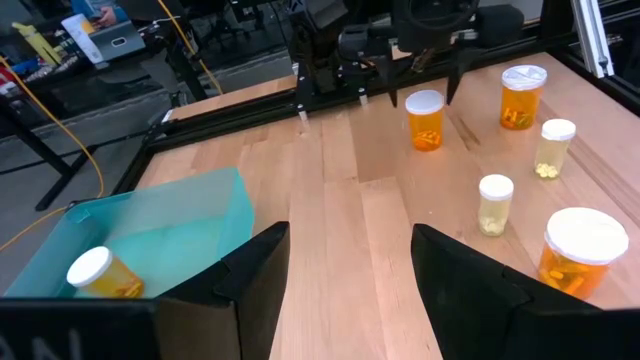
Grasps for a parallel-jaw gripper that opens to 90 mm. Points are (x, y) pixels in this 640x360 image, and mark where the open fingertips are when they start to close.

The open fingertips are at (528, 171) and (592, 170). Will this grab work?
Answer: No

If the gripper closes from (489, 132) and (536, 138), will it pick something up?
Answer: No

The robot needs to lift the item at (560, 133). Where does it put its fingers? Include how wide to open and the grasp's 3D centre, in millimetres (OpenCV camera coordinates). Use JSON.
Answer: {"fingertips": [[525, 147], [580, 154]], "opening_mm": 48, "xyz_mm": [233, -33, 326]}

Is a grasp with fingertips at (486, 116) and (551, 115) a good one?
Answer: No

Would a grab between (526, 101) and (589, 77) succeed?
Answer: No

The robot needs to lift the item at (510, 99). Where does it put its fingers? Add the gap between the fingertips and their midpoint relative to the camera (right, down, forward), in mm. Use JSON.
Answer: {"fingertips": [[490, 96], [552, 97]], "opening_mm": 66, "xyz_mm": [241, -106, 392]}

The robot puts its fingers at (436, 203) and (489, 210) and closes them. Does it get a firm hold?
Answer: No

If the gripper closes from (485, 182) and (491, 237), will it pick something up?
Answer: Yes

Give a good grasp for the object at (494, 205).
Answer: [[466, 204], [523, 211]]

